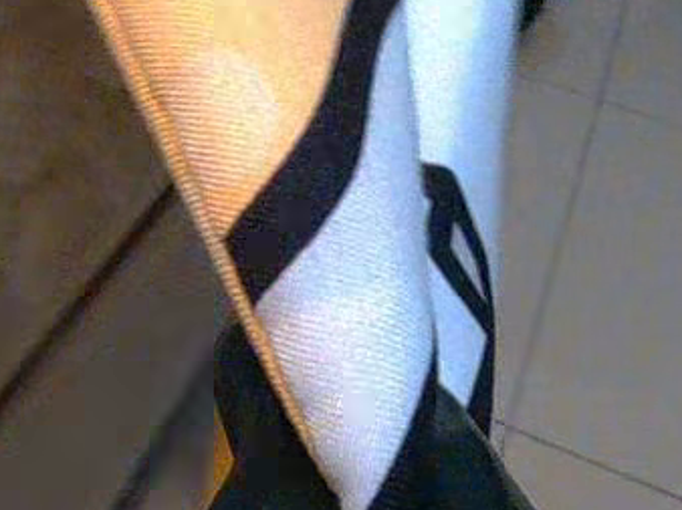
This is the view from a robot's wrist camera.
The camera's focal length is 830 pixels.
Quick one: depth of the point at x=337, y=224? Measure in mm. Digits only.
63
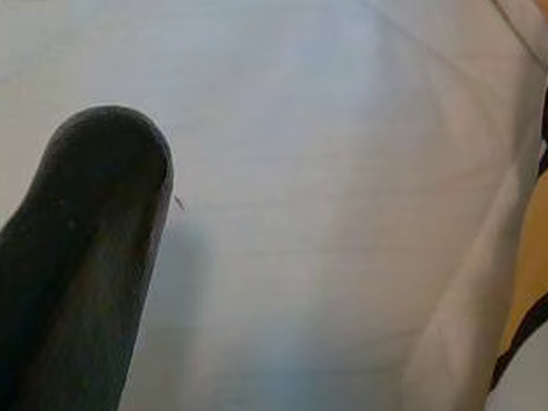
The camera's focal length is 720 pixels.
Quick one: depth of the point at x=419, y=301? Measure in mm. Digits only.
163
